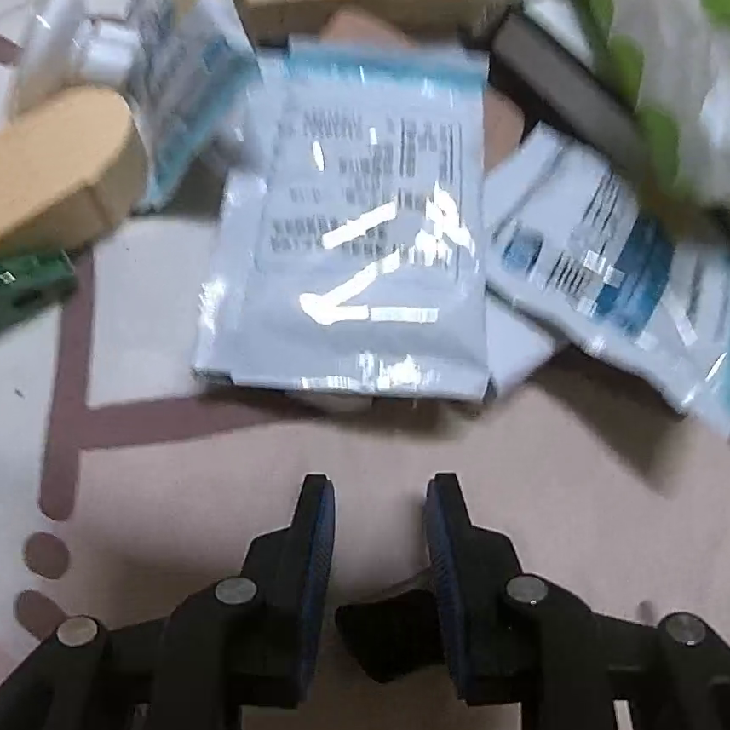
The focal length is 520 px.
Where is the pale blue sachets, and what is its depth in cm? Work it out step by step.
Position in the image: (365, 236)
Edges: (220, 216), (482, 225)
Apparent size = sqrt((482 - 220)^2 + (225 - 216)^2) = 262 px
Physical size: about 6.5 cm
Distance from the camera = focal length * physical size / apparent size = 520 * 6.5 / 262 = 12.9 cm
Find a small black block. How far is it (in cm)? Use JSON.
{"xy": [393, 632], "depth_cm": 11.5}
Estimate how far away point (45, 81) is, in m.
0.120
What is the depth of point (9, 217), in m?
0.112
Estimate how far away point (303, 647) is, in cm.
7.3
